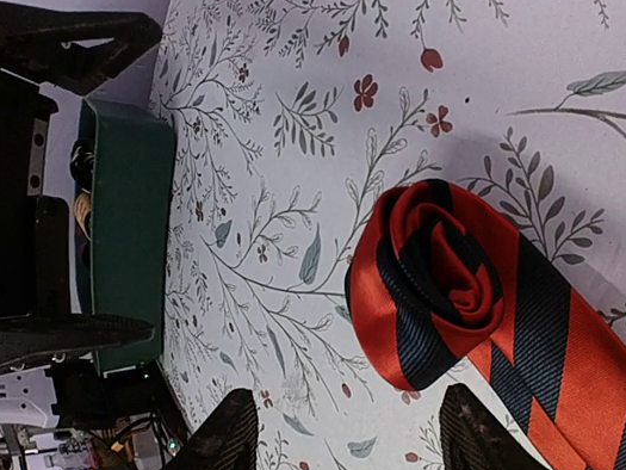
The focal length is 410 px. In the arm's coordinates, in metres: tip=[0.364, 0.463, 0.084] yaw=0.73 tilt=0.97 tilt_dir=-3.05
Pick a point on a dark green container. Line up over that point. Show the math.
Dark green container: pixel (122, 280)
Where the gripper would land: (420, 374)
Error right in the picture ≈ -0.366 m
Error up in the picture ≈ -0.011 m (measured in the arm's xy plane; from this camera angle, the point appears above the landing spot)
Picture right, in the arm's axes = (cos(yaw), sin(yaw)) = (cos(0.73), sin(0.73)) = (0.745, 0.667)
Picture up, in the arm's axes = (-sin(yaw), cos(yaw)) = (-0.667, 0.745)
Move = error right × picture right + error up × picture up = -0.366 × (0.745, 0.667) + (-0.011) × (-0.667, 0.745) = (-0.265, -0.252) m
Target = tip + move = (0.364, 0.463) + (-0.265, -0.252) = (0.099, 0.211) m
Distance to move = √((-0.265)² + (-0.252)²) = 0.366 m
Already lined up (within 0.02 m)? 0.366 ≥ 0.02, so no
